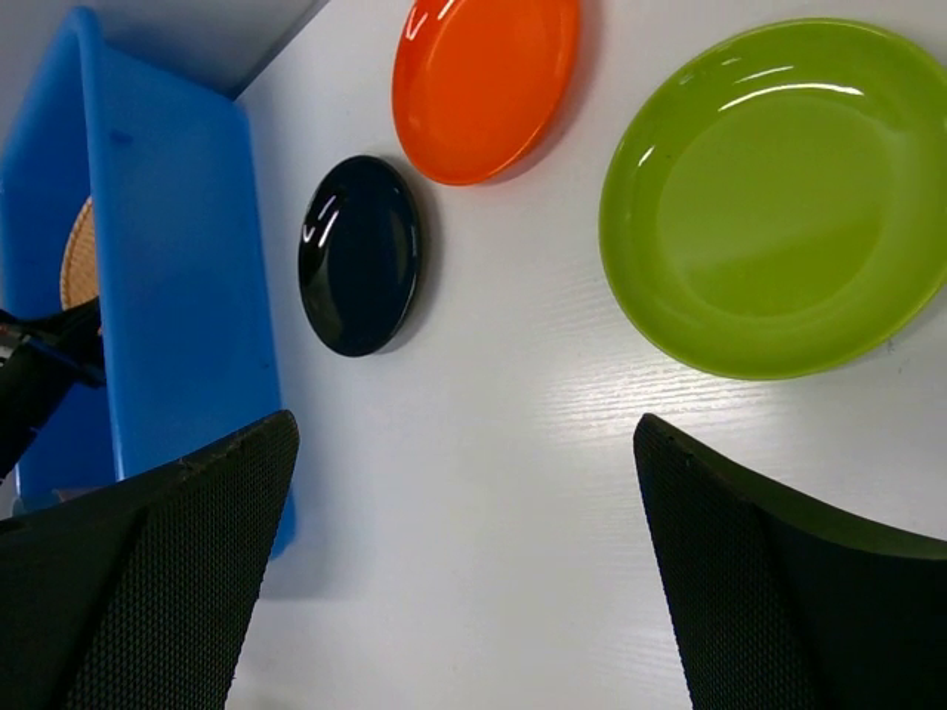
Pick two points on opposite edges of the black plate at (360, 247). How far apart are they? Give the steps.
Actual span ≈ 14.7 cm
Edges: (351, 356), (367, 157)
Apparent span = √((367 − 351)² + (356 − 157)²) = 200 px
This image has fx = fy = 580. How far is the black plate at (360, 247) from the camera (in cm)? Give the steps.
Distance from the camera = focal length × actual span ÷ apparent span = 580 × 14.7 ÷ 200 = 42.6 cm
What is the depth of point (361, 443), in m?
0.459
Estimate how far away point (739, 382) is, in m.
0.270
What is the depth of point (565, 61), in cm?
31.4
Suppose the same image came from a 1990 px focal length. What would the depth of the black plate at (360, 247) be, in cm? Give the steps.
Distance from the camera = focal length × actual span ÷ apparent span = 1990 × 14.7 ÷ 200 = 146.3 cm
